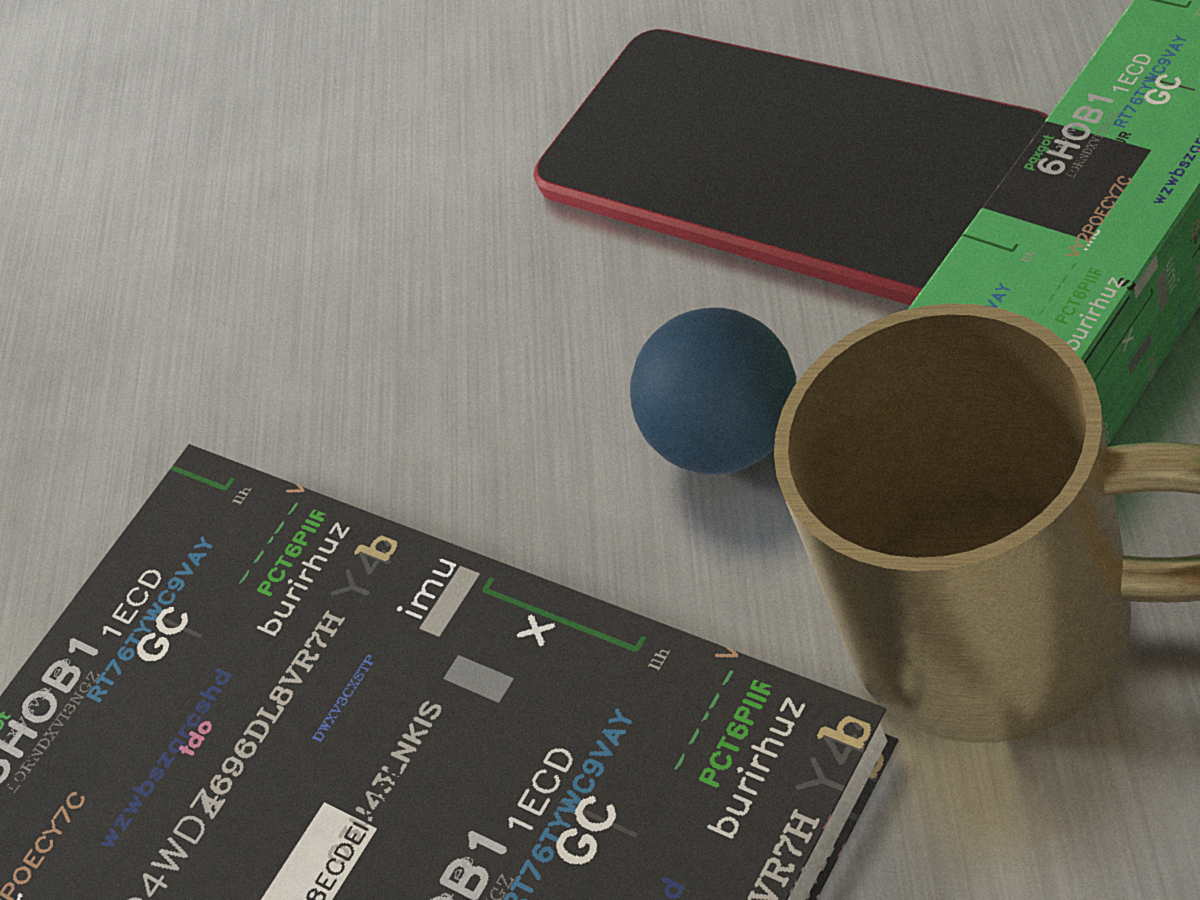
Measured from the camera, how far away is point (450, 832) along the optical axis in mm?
415

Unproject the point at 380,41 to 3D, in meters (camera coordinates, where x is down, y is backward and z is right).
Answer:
(-0.142, -0.623, -0.076)

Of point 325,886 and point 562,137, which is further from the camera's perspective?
point 562,137

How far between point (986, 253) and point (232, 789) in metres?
0.23

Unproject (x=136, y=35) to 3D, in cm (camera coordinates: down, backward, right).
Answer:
(-15.5, -67.1, -17.4)

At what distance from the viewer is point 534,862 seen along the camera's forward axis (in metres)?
0.40

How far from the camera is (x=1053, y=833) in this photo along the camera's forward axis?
0.39 metres

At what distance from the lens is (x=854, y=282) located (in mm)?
488

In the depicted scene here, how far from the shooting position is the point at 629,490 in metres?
0.48

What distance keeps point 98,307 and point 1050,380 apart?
334mm

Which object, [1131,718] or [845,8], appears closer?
[1131,718]

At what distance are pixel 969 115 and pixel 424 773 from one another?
0.24m

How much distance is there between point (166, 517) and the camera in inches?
19.69

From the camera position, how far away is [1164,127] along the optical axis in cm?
43.8

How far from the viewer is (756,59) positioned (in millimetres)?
546

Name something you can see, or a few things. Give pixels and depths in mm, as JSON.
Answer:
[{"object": "phone", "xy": [785, 159], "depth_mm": 518}]

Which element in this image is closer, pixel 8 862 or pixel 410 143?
pixel 8 862

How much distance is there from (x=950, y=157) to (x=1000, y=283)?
0.274ft
